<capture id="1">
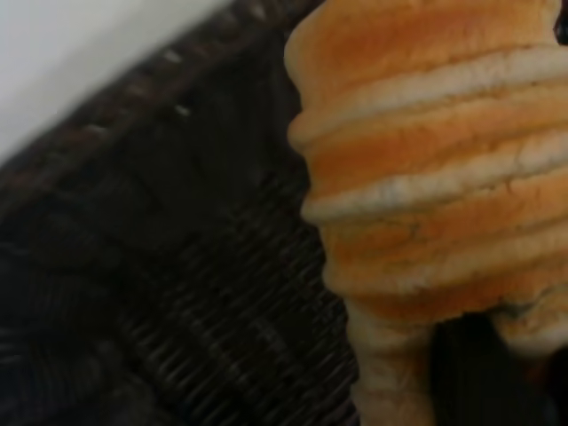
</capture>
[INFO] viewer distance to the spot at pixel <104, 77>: 266 mm
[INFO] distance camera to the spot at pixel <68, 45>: 265 mm
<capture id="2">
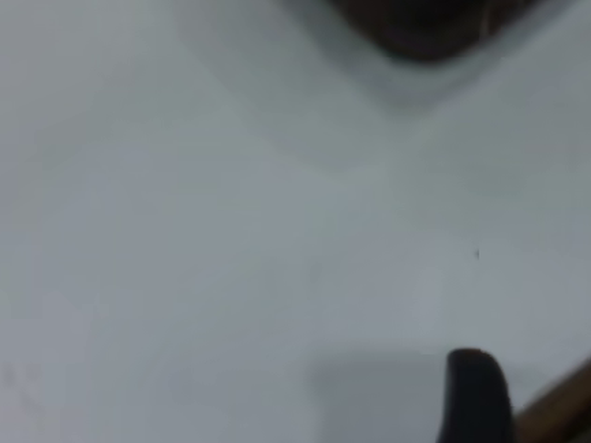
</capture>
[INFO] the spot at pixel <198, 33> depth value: 548 mm
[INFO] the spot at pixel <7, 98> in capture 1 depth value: 260 mm
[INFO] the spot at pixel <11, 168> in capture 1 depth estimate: 255 mm
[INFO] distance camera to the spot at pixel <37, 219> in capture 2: 543 mm
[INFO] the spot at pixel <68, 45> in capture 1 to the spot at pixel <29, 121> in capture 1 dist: 41 mm
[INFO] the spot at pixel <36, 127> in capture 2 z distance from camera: 552 mm
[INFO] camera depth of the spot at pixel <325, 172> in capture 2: 527 mm
